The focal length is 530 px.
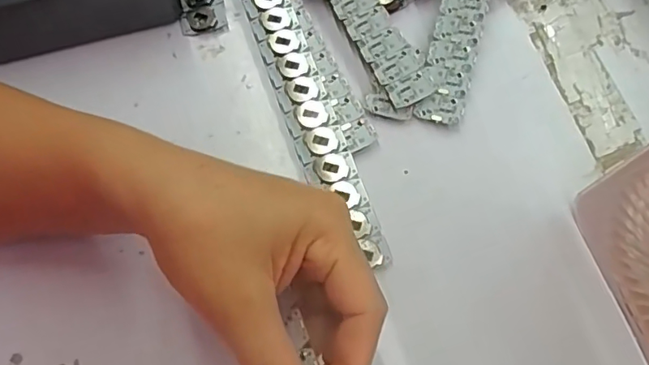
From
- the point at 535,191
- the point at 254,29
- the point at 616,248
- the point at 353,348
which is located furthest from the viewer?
the point at 254,29

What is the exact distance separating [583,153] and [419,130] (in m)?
0.100

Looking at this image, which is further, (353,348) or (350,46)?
(350,46)

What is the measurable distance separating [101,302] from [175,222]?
12.5 centimetres

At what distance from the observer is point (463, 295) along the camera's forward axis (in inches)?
11.85

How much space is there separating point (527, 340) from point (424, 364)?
0.060m

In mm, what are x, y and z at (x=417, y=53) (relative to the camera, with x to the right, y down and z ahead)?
(59, -83, 337)

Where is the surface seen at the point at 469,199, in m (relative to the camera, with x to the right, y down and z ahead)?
(0.087, 0.010, 0.316)

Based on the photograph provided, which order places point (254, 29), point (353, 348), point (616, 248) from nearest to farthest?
point (353, 348) → point (616, 248) → point (254, 29)

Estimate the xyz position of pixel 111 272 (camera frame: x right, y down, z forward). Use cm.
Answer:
(-12.2, 5.2, 30.0)

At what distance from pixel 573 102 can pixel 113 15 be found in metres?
0.299

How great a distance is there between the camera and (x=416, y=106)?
1.073 feet

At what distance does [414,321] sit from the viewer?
0.971 feet

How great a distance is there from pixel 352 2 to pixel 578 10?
0.511ft

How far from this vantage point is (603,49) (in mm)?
350

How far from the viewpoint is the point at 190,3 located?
35.8 centimetres

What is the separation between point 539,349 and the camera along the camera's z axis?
0.292 metres

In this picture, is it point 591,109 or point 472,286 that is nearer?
point 472,286

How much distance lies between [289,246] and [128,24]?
222 millimetres

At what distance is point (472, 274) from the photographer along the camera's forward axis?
30.4 centimetres

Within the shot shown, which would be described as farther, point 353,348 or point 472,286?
point 472,286

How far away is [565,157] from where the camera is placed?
321 mm

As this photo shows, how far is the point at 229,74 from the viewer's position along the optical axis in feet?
1.132
